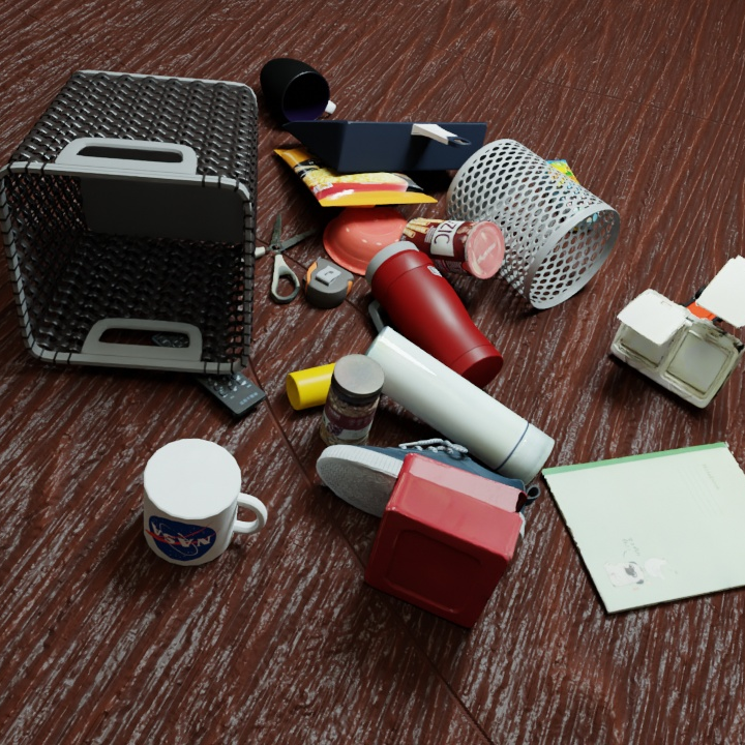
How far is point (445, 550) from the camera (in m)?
0.87
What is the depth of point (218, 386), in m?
1.08
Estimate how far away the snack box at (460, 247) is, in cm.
121.8
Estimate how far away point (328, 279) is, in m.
1.18
